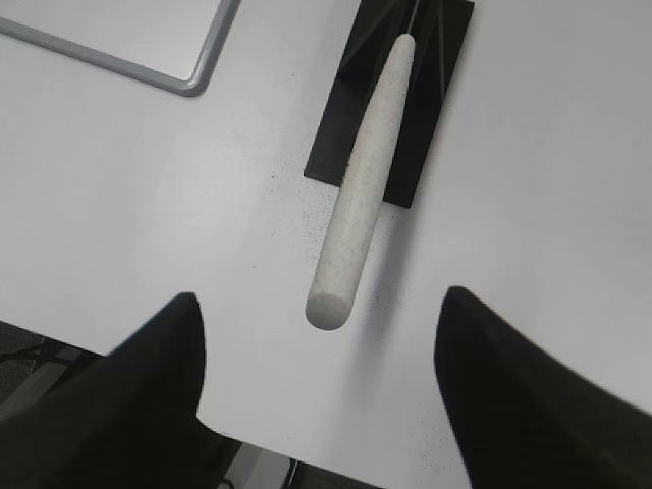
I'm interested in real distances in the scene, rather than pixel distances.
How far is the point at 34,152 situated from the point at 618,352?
1.401ft

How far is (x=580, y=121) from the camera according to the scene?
1.156 feet

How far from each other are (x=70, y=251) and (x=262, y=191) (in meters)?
0.139

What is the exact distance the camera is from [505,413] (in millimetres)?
85

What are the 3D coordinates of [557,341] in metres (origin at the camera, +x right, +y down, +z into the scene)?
(0.156, 0.079, 0.342)

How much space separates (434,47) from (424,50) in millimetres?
43

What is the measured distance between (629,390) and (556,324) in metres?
0.064

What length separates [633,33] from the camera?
14.05 inches

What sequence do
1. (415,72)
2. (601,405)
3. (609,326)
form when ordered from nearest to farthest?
(601,405) → (415,72) → (609,326)

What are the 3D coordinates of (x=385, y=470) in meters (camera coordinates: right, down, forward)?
(0.039, 0.164, 0.338)

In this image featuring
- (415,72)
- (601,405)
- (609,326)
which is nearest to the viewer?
(601,405)

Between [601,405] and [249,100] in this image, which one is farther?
[249,100]

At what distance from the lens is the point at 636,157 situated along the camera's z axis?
349 millimetres

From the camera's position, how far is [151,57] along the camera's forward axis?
357 millimetres

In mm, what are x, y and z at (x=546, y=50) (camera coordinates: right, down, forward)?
(155, -124, 357)

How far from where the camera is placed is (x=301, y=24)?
1.191ft

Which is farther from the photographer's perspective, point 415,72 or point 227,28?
point 227,28

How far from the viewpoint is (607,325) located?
342mm

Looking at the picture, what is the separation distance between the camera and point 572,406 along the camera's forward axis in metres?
0.073

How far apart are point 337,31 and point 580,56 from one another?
0.566 ft

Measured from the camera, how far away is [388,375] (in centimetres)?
34.2

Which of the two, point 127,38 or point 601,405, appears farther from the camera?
point 127,38

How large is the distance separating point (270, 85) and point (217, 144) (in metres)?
0.057
